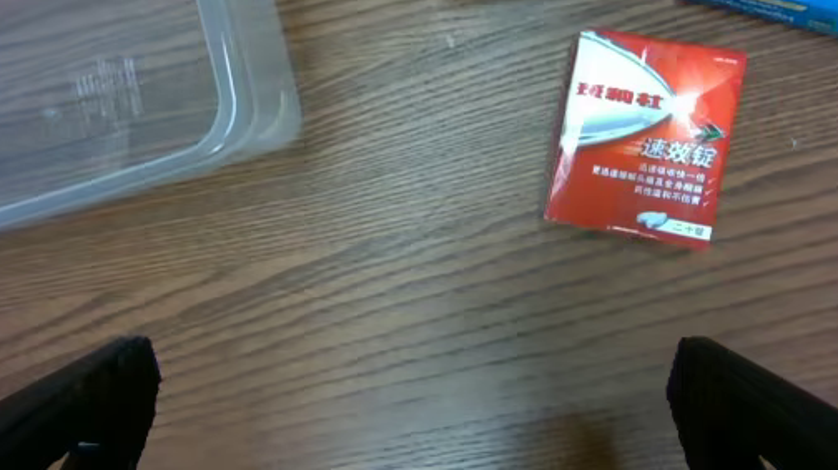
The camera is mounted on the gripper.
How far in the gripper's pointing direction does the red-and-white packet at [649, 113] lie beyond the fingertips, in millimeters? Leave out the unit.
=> 152
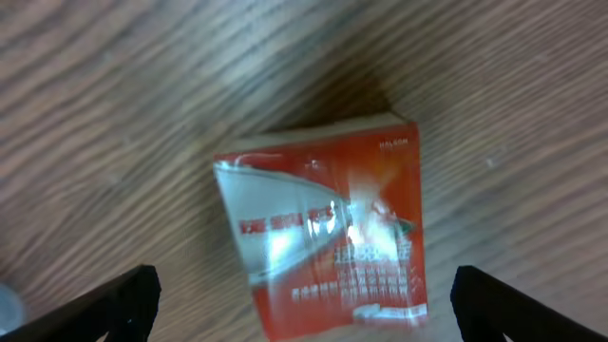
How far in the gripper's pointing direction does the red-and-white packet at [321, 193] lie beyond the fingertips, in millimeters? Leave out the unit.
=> 23
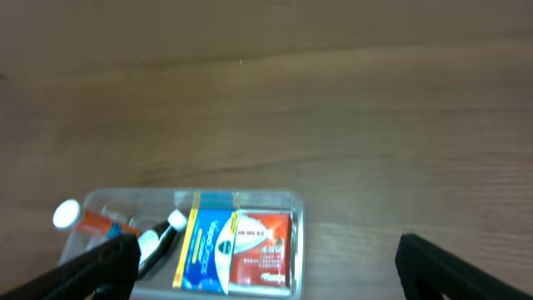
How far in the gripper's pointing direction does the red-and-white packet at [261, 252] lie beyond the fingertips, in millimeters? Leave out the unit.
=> 179
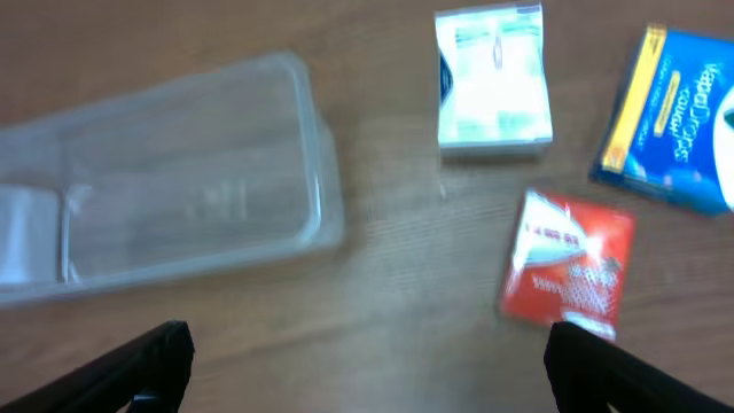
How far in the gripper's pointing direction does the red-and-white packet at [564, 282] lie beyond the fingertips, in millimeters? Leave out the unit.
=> 135
